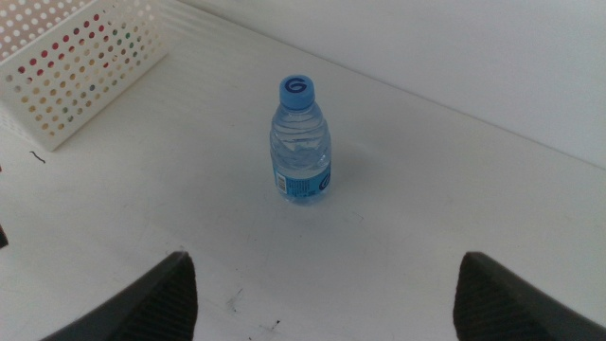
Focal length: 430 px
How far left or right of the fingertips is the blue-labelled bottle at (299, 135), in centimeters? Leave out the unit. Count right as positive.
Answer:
-1
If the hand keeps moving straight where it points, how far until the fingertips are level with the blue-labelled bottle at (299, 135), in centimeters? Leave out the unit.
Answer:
29
